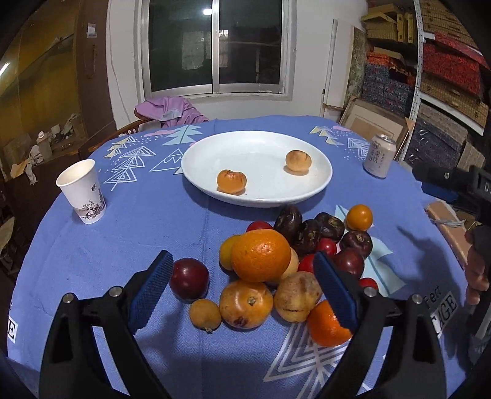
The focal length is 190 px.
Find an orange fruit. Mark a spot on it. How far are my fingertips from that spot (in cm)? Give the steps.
Where the fingertips would meet: pixel (242, 251), depth ≈ 13.1 cm
Orange fruit: pixel (232, 181), depth ≈ 25.3 cm
Forward = object depth − fingertip depth = 25.3 − 13.1 = 12.2 cm
Right of the fingertips ≈ -1.4 cm
Down from the fingertips ≈ -6.3 cm
Distance = √(forward² + right² + down²) = √(12.2² + (-1.4)² + (-6.3)²) = 13.8 cm
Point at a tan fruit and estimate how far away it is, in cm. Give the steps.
Location: (298, 161)
Edge pixels: (298, 150), (298, 172)
Span in the image = 172 − 150 = 22 px
Actual span ≈ 3.8 cm
Distance from the camera = focal length × actual span / span in the image = 190 × 3.8 / 22 = 32.8 cm
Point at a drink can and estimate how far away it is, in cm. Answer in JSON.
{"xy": [379, 156], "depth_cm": 32.0}
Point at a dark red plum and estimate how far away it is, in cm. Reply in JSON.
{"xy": [189, 278], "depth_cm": 14.7}
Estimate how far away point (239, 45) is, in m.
1.080
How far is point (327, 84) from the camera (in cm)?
122.4
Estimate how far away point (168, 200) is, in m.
0.275
